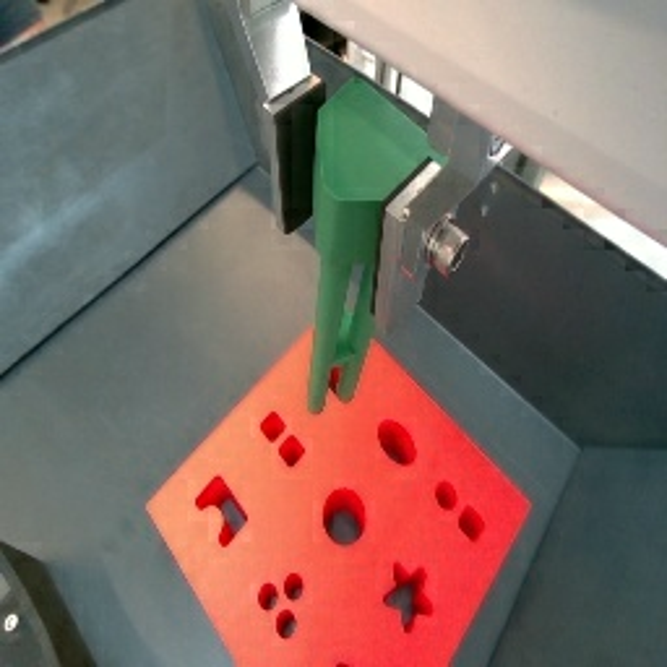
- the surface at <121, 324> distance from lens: 0.47 m
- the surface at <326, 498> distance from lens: 0.34 m
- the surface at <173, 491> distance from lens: 0.34 m
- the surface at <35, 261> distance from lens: 0.45 m
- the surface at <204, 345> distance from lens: 0.46 m
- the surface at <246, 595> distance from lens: 0.31 m
